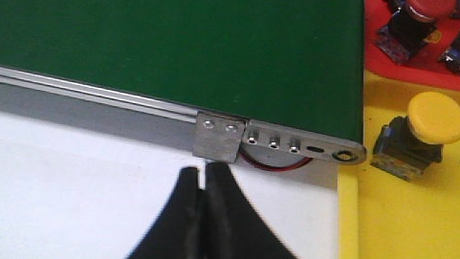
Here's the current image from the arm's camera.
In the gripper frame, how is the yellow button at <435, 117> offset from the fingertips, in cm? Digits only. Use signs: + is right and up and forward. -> 15.0, -6.5, 18.4
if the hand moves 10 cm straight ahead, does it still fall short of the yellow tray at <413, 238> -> Yes
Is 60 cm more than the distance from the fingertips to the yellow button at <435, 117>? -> Yes
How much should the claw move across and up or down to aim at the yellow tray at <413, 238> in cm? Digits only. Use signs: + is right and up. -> 15.0, -16.1
